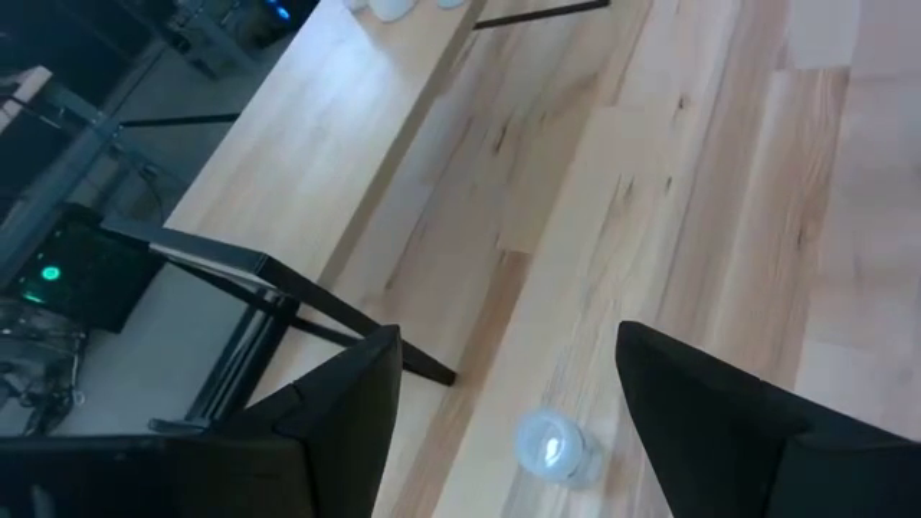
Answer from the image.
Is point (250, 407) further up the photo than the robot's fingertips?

No.

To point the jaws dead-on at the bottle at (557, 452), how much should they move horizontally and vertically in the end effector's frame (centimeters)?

It's 3.5 cm right and 10.9 cm down in the gripper's frame.

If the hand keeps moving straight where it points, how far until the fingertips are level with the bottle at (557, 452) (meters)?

Around 0.085 m forward.

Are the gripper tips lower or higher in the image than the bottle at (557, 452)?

The gripper tips are higher in the image.

